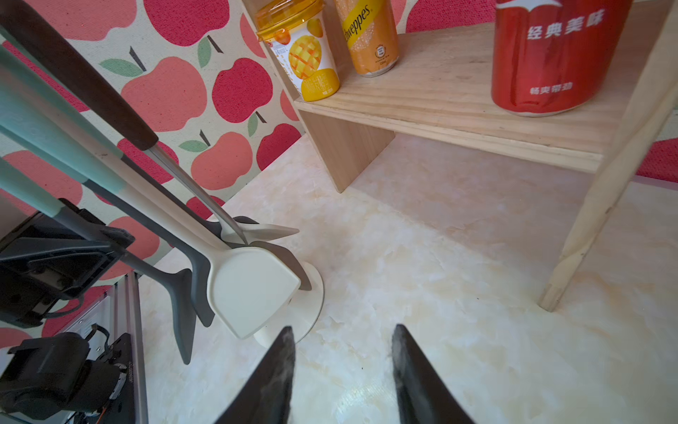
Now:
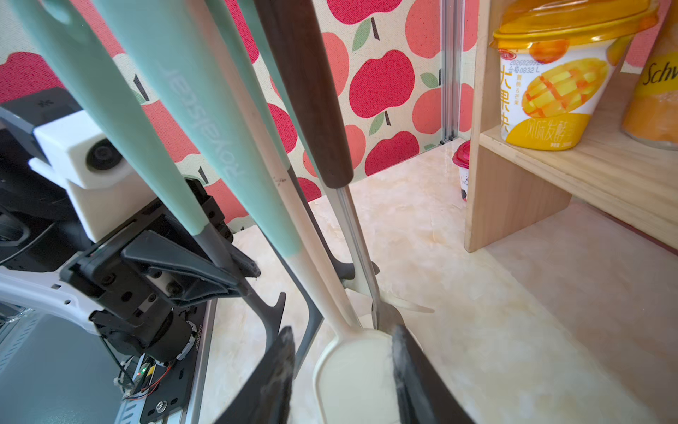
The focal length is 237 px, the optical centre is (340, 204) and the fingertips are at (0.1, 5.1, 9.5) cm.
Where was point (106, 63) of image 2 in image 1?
out of view
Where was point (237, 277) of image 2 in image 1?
[110, 242]
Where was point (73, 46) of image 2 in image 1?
out of view
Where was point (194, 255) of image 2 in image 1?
[67, 240]
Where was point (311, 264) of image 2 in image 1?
[146, 199]
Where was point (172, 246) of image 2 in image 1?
[45, 241]
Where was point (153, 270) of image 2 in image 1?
[33, 265]
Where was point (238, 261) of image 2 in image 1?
[109, 233]
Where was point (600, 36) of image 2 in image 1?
[299, 21]
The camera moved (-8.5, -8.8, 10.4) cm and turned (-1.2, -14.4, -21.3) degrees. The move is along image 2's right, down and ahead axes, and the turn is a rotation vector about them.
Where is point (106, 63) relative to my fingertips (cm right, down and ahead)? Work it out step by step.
In image 1: out of view, so can't triangulate
Estimated depth: about 9.5 cm
Right of the camera: about -9.4 cm
Down from the camera: about -5.3 cm
Offset = (right, down, depth) - fingertips = (-9.4, -5.3, 9.5) - (0.1, 5.1, 9.5) = (-9.5, -10.4, 0.0) cm
Between the fingers? no
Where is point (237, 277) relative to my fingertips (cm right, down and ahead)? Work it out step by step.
In image 1: (110, 242)
Lens distortion: small
Corrected for the turn = (110, 242) rotated by (1.2, 14.4, 21.3) degrees = (206, 170)
Shift in y = 170 - 277 = -107 px
Pixels from centre = 170 - 204 = -34 px
Depth = (focal length * move down - pixels from centre * move ahead) / shift = (237 * (-8.8) - (-34) * 10.4) / (-107) = (-2085.6 - (-353.6)) / (-107) = -1732 / (-107) = 16.2 cm
Right of the camera: about -7.1 cm
Down from the camera: about 4.7 cm
Offset = (right, down, depth) - fingertips = (-7.1, 4.7, 16.2) - (0.1, 5.1, 9.5) = (-7.2, -0.4, 6.7) cm
Between the fingers? no
